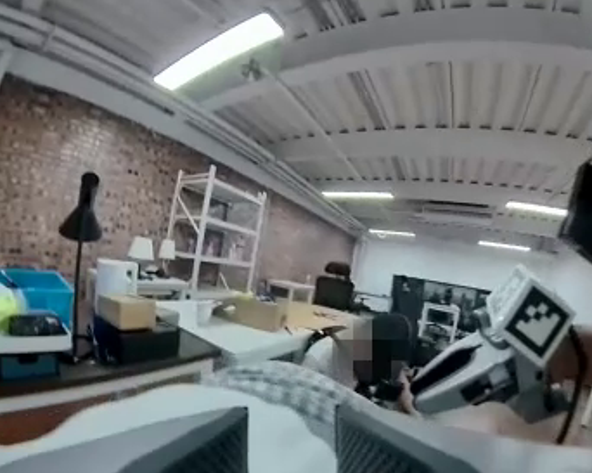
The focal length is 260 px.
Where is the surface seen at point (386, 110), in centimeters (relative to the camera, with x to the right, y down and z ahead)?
(103.4, -146.8, 287.4)

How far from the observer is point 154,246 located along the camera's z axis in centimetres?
284.2

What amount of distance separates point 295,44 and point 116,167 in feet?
6.843

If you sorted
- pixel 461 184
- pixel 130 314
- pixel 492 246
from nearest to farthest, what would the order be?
pixel 130 314
pixel 461 184
pixel 492 246

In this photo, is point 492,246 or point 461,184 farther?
point 492,246

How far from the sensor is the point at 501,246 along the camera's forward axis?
4936mm

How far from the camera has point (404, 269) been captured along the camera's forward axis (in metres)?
5.909

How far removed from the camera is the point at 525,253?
15.383 feet

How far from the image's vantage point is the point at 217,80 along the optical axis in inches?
100.28

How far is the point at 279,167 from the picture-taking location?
412.2cm

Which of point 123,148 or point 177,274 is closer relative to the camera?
point 123,148

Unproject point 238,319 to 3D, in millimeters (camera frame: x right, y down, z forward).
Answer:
(-284, 403, 1215)

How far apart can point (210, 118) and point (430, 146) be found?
8.382ft

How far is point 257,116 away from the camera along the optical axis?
3.422 m

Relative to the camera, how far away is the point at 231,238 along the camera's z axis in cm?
383.2

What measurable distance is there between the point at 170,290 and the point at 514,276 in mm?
2534

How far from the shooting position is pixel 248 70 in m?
1.830

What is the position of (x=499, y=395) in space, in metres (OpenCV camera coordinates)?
(0.216, 0.156, 0.203)

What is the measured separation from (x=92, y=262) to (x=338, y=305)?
2.855 meters

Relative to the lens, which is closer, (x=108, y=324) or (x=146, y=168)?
(x=108, y=324)

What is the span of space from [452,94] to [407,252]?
13.649 feet

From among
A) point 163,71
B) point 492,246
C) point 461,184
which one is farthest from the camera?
point 492,246

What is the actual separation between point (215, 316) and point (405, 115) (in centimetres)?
295.5
